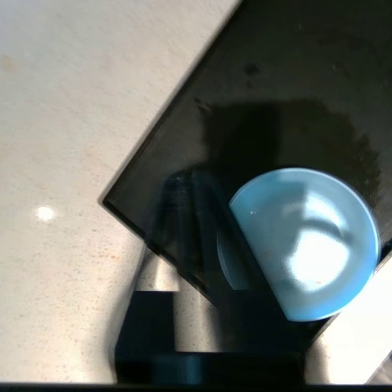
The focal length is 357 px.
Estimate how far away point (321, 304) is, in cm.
29.8
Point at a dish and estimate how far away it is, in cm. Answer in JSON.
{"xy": [311, 239], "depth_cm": 31.9}
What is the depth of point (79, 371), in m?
0.402
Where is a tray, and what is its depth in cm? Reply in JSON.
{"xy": [299, 65], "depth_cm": 33.9}
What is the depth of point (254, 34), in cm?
35.4
